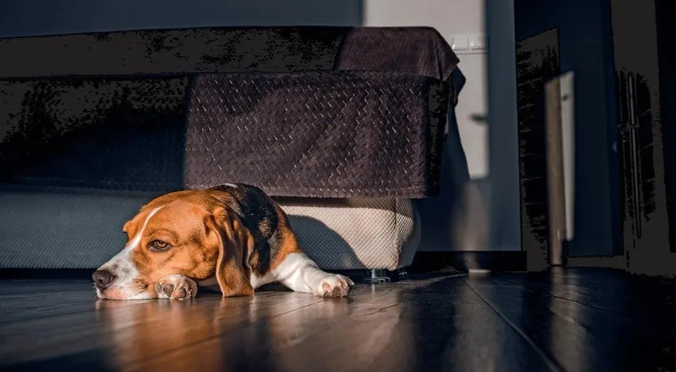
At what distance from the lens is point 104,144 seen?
2.39 metres

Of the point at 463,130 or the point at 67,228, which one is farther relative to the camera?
the point at 463,130

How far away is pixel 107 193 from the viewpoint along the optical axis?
2494mm

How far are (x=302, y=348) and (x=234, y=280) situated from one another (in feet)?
2.98

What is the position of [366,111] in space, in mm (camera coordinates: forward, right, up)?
(2297, 92, 243)

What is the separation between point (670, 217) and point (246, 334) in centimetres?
271

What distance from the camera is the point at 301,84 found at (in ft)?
7.64

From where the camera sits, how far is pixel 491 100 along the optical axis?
3.93 metres

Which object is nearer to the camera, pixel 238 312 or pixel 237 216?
pixel 238 312

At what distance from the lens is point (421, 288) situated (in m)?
2.05

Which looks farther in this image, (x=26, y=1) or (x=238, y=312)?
(x=26, y=1)

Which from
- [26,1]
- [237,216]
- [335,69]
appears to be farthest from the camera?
[26,1]

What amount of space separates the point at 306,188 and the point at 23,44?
8.49ft

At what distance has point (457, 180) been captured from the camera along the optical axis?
3854mm

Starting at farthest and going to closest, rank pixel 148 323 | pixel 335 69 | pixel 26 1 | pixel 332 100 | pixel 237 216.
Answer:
1. pixel 26 1
2. pixel 335 69
3. pixel 332 100
4. pixel 237 216
5. pixel 148 323

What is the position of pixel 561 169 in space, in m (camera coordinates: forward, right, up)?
(4.73, 1.51, 0.11)

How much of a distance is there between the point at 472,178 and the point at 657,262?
1081 mm

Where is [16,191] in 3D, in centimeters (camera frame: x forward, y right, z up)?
(252, -116, -2)

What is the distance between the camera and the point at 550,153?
4.74 meters

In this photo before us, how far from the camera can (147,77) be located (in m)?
2.46

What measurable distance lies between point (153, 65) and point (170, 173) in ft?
6.00

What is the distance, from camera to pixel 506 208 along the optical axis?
12.7ft

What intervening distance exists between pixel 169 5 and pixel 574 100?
2997 millimetres
